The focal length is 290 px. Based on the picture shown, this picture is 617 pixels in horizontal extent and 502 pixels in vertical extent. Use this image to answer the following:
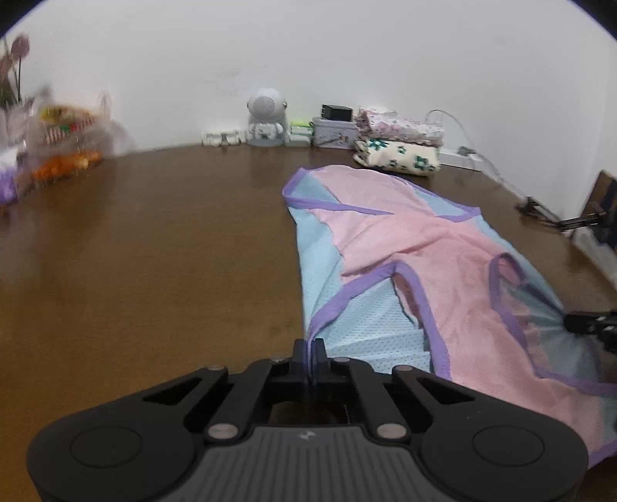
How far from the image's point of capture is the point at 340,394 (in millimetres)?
98

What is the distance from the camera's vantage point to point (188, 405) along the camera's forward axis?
0.224 ft

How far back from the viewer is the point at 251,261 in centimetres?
24.7

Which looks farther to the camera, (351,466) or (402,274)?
(402,274)

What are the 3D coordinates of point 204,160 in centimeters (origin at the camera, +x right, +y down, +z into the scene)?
(-19.5, -22.6, 48.4)

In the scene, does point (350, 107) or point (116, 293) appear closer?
point (116, 293)

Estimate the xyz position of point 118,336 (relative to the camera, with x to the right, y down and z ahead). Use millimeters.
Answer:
(-135, 39, 171)

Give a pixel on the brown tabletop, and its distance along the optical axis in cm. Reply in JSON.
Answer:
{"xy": [154, 251], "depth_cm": 25.1}

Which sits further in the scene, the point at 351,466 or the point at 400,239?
the point at 400,239

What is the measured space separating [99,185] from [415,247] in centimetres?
52.1

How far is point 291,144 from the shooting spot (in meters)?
0.582

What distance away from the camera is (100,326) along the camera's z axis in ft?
0.575

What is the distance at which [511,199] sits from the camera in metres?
0.478

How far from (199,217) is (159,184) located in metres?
0.156

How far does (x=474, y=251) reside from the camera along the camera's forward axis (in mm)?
242

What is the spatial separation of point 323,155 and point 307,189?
212 millimetres

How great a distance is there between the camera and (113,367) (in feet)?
0.498

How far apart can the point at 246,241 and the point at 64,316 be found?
18.5 cm
